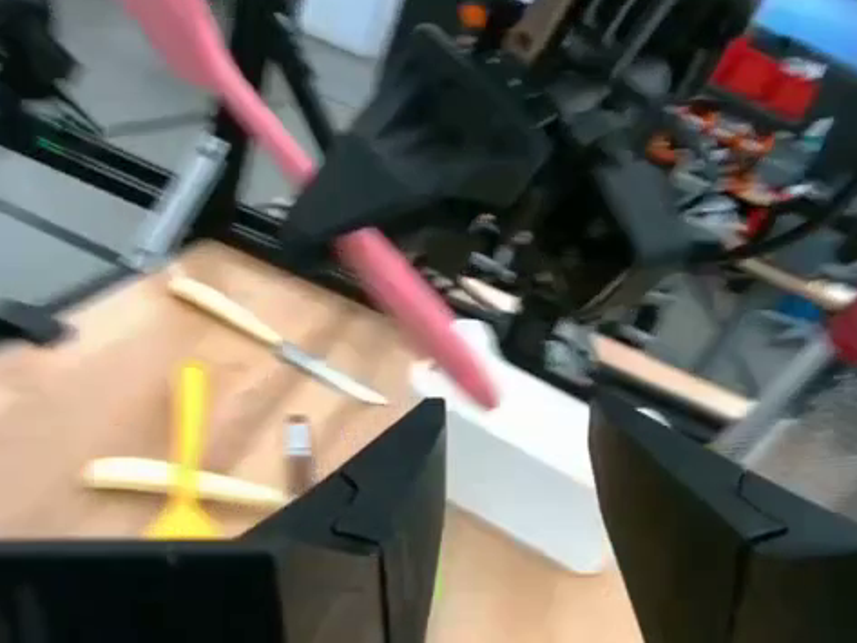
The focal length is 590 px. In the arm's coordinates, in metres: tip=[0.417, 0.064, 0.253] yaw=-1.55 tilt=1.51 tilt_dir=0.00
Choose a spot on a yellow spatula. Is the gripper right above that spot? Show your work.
Yellow spatula: at (185, 522)
Where the gripper would land: below the picture
Error right in the picture ≈ -0.086 m
Error up in the picture ≈ 0.153 m
Picture right, in the arm's axes = (cos(yaw), sin(yaw)) = (cos(-1.55), sin(-1.55)) = (0.021, -1.000)
Picture up, in the arm's axes = (-sin(yaw), cos(yaw)) = (1.000, 0.021)
Move = error right × picture right + error up × picture up = -0.086 × (0.021, -1.000) + 0.153 × (1.000, 0.021) = (0.151, 0.089) m
New position = tip + move = (0.417, 0.064) + (0.151, 0.089) = (0.568, 0.153) m
Length of the move = √(0.151² + 0.089²) = 0.175 m
Lined up (within 0.02 m)? 0.175 ≥ 0.02, so no
